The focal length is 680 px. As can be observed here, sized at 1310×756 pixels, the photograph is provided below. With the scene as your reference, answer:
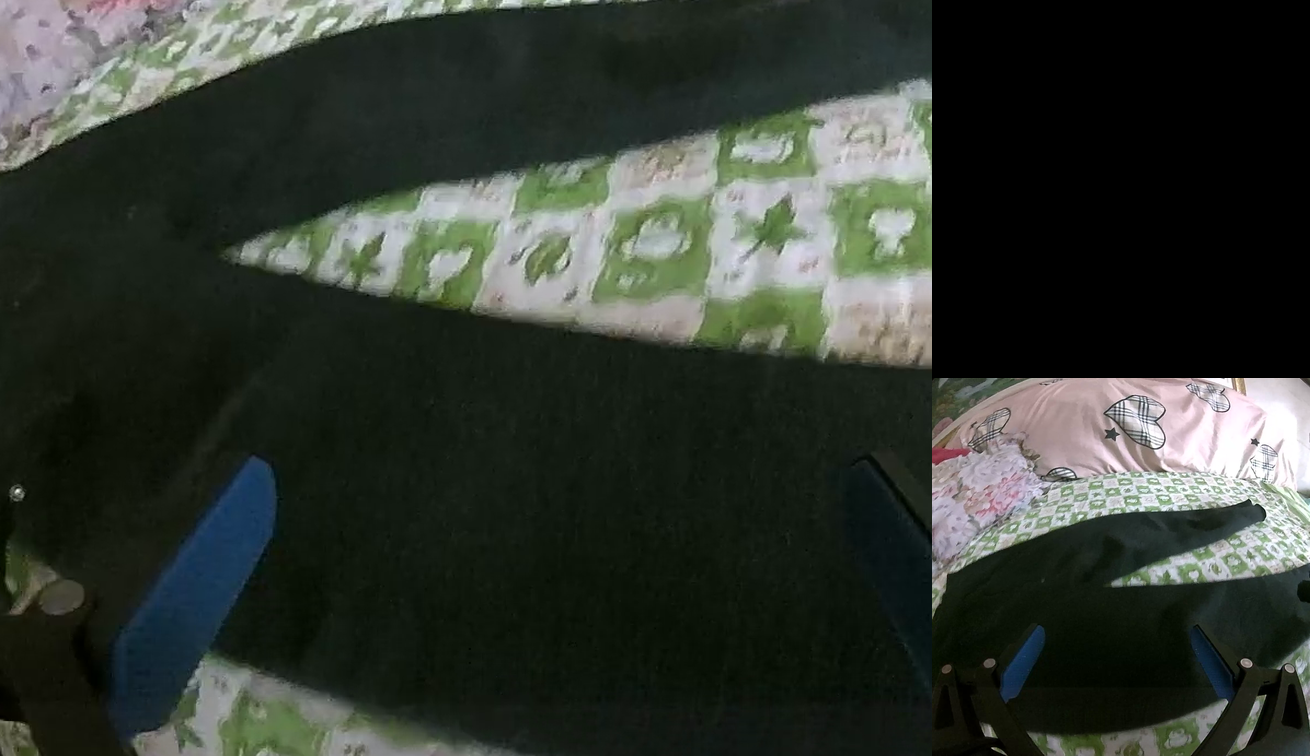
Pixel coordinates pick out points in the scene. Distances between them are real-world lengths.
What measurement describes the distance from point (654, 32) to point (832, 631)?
10.49 inches

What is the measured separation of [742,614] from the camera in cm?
13.6

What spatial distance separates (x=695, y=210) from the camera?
0.729 feet

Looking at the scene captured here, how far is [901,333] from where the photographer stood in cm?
16.4

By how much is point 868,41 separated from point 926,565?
8.99 inches

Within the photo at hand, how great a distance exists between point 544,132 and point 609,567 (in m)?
0.188

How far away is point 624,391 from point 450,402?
5.2cm

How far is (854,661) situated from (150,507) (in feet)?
0.721

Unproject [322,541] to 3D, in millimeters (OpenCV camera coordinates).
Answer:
(-43, 49, 193)

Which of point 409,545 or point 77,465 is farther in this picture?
point 77,465

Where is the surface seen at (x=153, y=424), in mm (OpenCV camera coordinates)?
(-122, 22, 242)

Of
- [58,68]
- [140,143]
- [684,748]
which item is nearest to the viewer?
[684,748]

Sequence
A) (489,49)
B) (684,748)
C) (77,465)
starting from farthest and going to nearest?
(489,49) > (77,465) > (684,748)

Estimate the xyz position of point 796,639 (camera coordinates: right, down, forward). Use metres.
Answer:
(0.069, 0.061, 0.128)

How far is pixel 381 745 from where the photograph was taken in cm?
16.2

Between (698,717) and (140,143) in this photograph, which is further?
(140,143)

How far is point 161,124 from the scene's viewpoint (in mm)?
379

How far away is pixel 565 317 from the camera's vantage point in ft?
0.731

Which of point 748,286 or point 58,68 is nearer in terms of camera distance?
point 748,286

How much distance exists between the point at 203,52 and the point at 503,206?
0.339 m

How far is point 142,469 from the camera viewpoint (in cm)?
23.2

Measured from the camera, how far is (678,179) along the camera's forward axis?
0.234 metres

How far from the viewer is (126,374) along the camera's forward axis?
26.1cm
